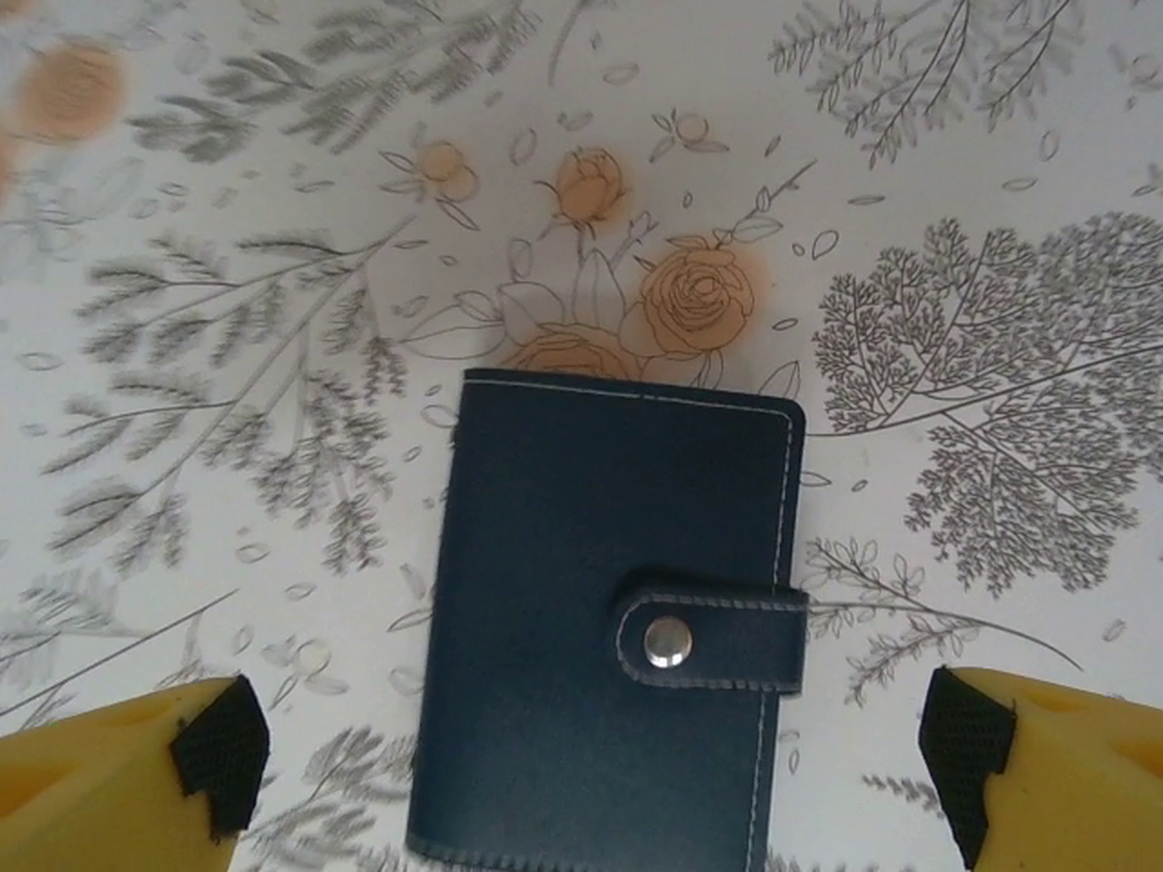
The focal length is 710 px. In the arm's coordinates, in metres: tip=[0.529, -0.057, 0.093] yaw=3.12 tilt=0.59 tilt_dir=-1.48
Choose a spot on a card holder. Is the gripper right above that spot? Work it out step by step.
Card holder: pixel (609, 636)
Spot straight below the gripper: (610, 648)
Error right in the image: about 0.000 m
Error up in the image: about 0.003 m
Image right, in the arm's axes = (cos(yaw), sin(yaw)) = (cos(3.12), sin(3.12)) = (-1.000, 0.022)
Image up, in the arm's axes = (-sin(yaw), cos(yaw)) = (-0.022, -1.000)
Move = error right * image right + error up * image up = 0.000 * (-1.000, 0.022) + 0.003 * (-0.022, -1.000) = (0.000, -0.003) m
Target = tip + move = (0.529, -0.057) + (0.000, -0.003) = (0.529, -0.060) m
Length of the move = sqrt(0.000^2 + (-0.003)^2) = 0.003 m
Lined up (within 0.02 m)? 0.003 < 0.02, so yes
